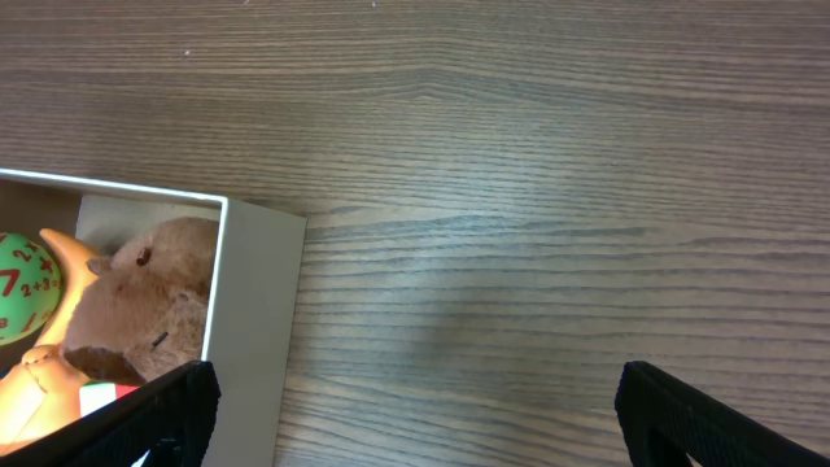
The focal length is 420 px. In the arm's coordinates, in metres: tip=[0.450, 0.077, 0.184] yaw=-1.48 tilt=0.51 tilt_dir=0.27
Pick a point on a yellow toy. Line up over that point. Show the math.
Yellow toy: at (42, 384)
Going straight down, the gripper lands at: (441, 303)
Error right in the picture: about -0.235 m
Error up in the picture: about -0.047 m
Picture right, in the arm's axes = (cos(yaw), sin(yaw)) = (cos(-1.48), sin(-1.48)) = (0.091, -0.996)
Picture up, in the arm's axes = (-sin(yaw), cos(yaw)) = (0.996, 0.091)
Move = error right * picture right + error up * picture up = -0.235 * (0.091, -0.996) + (-0.047) * (0.996, 0.091) = (-0.068, 0.230) m
New position = tip + move = (0.450, 0.077) + (-0.068, 0.230) = (0.382, 0.307) m
Length of the move = sqrt((-0.068)^2 + 0.230^2) = 0.240 m
Lined up before moving (within 0.02 m)? 0.240 >= 0.02, so no
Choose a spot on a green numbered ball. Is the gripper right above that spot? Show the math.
Green numbered ball: at (30, 273)
Going straight down, the gripper lands at: (441, 303)
Error right in the picture: about -0.222 m
Error up in the picture: about 0.020 m
Picture right, in the arm's axes = (cos(yaw), sin(yaw)) = (cos(-1.48), sin(-1.48)) = (0.091, -0.996)
Picture up, in the arm's axes = (-sin(yaw), cos(yaw)) = (0.996, 0.091)
Move = error right * picture right + error up * picture up = -0.222 * (0.091, -0.996) + 0.020 * (0.996, 0.091) = (0.000, 0.223) m
New position = tip + move = (0.450, 0.077) + (0.000, 0.223) = (0.450, 0.300) m
Length of the move = sqrt(0.000^2 + 0.223^2) = 0.223 m
Lined up (within 0.02 m)? 0.223 >= 0.02, so no
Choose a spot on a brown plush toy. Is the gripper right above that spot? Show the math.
Brown plush toy: at (136, 324)
Going straight down, the gripper lands at: (441, 303)
Error right in the picture: about -0.140 m
Error up in the picture: about -0.002 m
Picture right, in the arm's axes = (cos(yaw), sin(yaw)) = (cos(-1.48), sin(-1.48)) = (0.091, -0.996)
Picture up, in the arm's axes = (-sin(yaw), cos(yaw)) = (0.996, 0.091)
Move = error right * picture right + error up * picture up = -0.140 * (0.091, -0.996) + (-0.002) * (0.996, 0.091) = (-0.015, 0.139) m
New position = tip + move = (0.450, 0.077) + (-0.015, 0.139) = (0.435, 0.216) m
Length of the move = sqrt((-0.015)^2 + 0.139^2) = 0.140 m
Lined up (within 0.02 m)? 0.140 >= 0.02, so no
